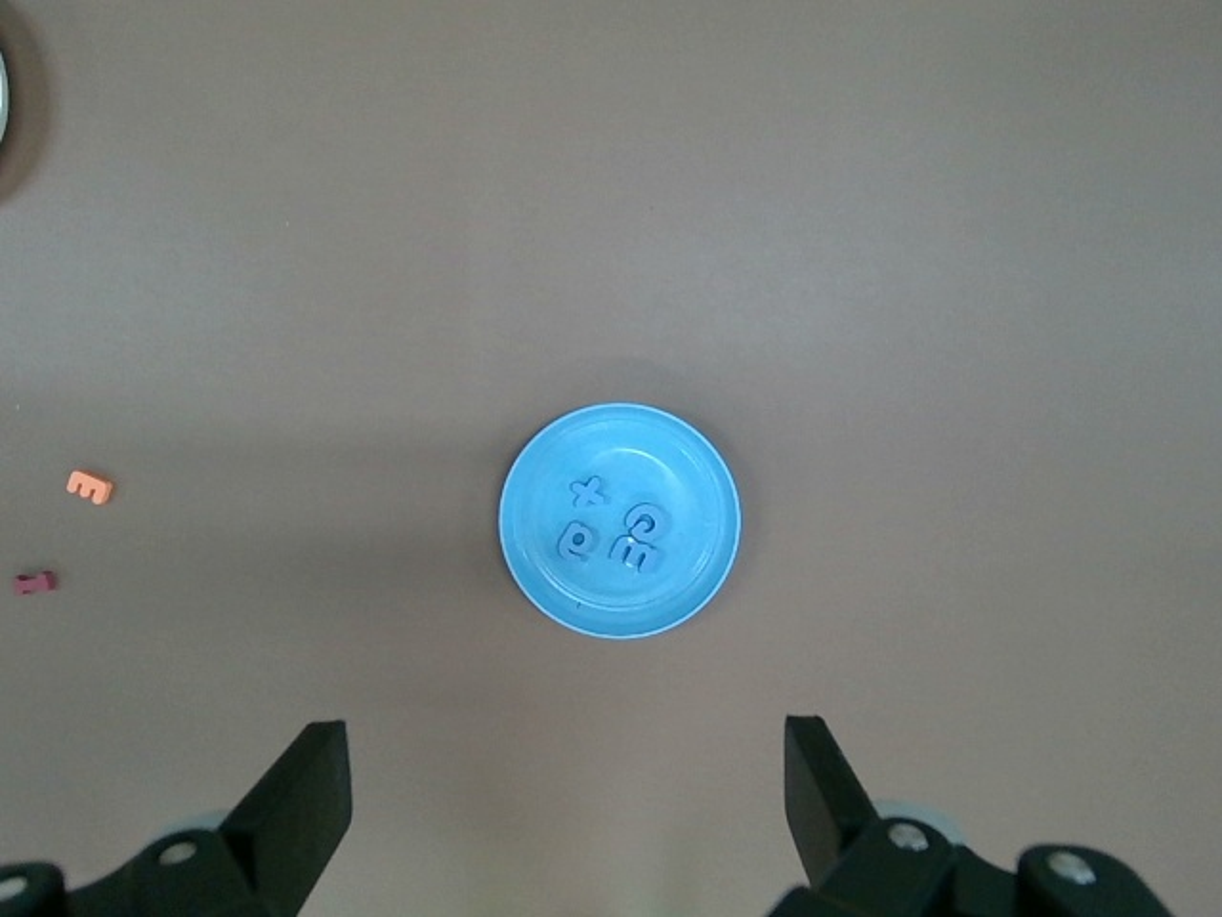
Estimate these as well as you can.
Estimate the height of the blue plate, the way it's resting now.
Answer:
1.8 centimeters
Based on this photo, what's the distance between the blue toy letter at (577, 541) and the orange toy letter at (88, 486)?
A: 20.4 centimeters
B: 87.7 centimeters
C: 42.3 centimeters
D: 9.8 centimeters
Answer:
C
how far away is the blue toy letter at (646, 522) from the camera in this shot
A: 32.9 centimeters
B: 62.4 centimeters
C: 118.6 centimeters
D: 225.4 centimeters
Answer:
B
